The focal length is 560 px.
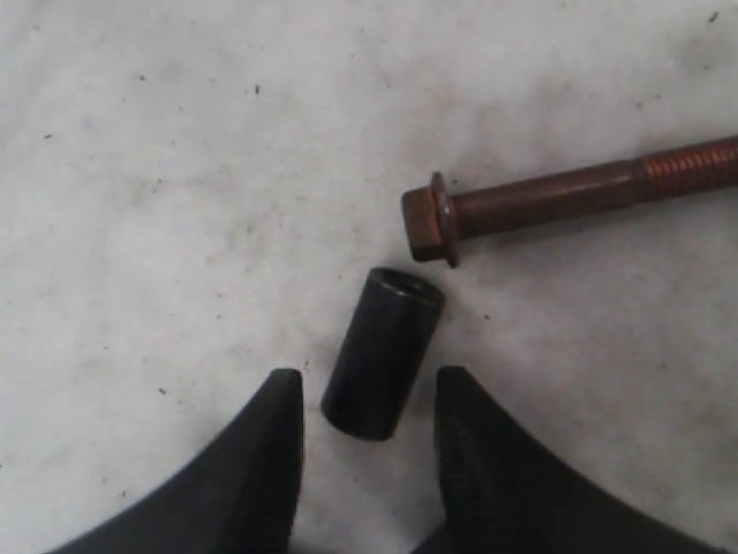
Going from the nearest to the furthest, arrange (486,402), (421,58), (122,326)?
(486,402), (421,58), (122,326)

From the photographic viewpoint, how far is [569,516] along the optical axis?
0.219 ft

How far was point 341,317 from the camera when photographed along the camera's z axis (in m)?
0.13

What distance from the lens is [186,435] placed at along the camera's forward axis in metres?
0.14

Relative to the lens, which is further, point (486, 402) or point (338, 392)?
point (338, 392)

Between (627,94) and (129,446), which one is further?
(129,446)

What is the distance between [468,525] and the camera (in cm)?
9.2

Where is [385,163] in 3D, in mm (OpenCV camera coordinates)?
(4, -19, 125)

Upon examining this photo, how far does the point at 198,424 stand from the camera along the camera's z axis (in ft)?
0.47

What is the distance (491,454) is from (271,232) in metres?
0.07

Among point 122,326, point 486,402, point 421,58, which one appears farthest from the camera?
point 122,326

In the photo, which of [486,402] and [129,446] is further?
[129,446]

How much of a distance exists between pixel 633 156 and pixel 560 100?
1.9 centimetres

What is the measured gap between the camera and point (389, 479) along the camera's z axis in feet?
0.45

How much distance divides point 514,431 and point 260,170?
7.9 cm

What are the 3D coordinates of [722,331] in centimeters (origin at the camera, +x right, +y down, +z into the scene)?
(7.4, 1.7, 11.9)

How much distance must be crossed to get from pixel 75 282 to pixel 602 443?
13.1 centimetres

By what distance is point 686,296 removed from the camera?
0.12 metres

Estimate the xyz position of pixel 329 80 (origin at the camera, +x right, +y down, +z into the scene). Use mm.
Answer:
(-9, -37, 125)

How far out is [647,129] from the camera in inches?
4.55

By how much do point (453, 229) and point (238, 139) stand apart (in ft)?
0.18

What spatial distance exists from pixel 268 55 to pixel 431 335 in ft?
0.23

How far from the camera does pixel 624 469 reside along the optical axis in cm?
12.7
